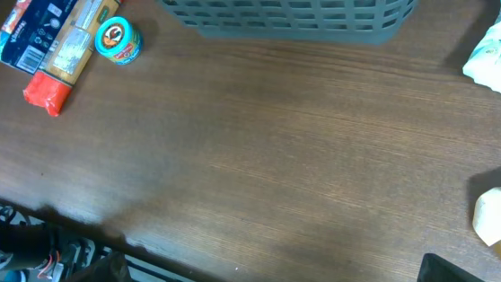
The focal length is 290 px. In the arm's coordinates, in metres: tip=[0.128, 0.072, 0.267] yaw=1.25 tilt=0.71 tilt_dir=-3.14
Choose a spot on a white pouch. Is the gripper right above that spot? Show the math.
White pouch: pixel (497, 66)
Spot straight below the gripper: (335, 240)
Gap right in the image ≈ 0.185 m
Gap up in the image ≈ 0.186 m
Image right, in the arm's axes = (cos(yaw), sin(yaw)) = (cos(1.25), sin(1.25)) = (0.315, 0.949)
Image up, in the arm's axes = (-sin(yaw), cos(yaw)) = (-0.949, 0.315)
Move = gap right * image right + gap up * image up = 0.185 * (0.315, 0.949) + 0.186 * (-0.949, 0.315) = (-0.118, 0.234) m
Goal = tip + move = (0.128, 0.072) + (-0.118, 0.234) = (0.010, 0.306) m
Distance to move = sqrt((-0.118)^2 + 0.234^2) = 0.262 m
Lined up (within 0.02 m)? 0.262 >= 0.02, so no
